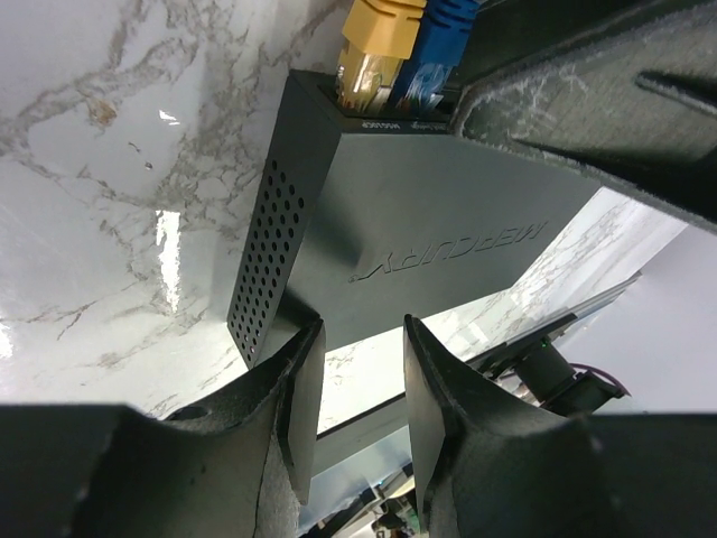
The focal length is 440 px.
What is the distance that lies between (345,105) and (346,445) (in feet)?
1.339

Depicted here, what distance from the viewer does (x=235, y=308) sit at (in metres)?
0.153

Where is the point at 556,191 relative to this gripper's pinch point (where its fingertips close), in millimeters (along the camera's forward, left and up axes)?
(25, -78, 50)

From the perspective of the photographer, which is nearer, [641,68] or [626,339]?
[641,68]

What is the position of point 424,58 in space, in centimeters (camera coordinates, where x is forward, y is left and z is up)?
(9.8, -1.3, 4.8)

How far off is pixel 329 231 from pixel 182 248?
0.045 metres

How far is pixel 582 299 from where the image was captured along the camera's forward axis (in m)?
0.599

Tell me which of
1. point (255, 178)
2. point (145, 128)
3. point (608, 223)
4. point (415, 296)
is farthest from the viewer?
point (608, 223)

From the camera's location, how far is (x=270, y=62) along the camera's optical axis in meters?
0.097

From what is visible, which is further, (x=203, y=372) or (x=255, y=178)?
(x=203, y=372)

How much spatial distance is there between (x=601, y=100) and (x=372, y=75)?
0.154 feet

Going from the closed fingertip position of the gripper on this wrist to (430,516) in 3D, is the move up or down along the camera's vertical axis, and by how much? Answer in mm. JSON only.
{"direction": "down", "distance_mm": 29}

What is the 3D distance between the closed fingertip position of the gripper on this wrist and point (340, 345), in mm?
29

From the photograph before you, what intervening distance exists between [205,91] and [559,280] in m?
0.405

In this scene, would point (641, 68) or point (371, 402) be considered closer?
point (641, 68)

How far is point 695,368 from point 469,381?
2.702 feet

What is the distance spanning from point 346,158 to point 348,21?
0.027m

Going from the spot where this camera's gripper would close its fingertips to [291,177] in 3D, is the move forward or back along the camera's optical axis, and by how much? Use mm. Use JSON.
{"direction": "back", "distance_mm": 41}

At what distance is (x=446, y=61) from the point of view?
102 millimetres

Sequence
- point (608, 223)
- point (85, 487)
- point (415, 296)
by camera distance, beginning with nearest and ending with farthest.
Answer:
point (85, 487), point (415, 296), point (608, 223)

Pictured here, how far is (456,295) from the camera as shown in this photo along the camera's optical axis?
205 mm

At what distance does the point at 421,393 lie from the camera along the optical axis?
93 mm

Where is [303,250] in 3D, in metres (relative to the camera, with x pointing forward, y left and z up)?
(0.114, 0.016, 0.005)

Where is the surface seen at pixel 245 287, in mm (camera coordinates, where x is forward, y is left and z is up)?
(142, 39, -5)

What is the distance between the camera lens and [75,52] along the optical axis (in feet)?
0.250

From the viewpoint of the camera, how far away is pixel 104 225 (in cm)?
10.6

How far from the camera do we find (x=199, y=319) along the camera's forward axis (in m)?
0.156
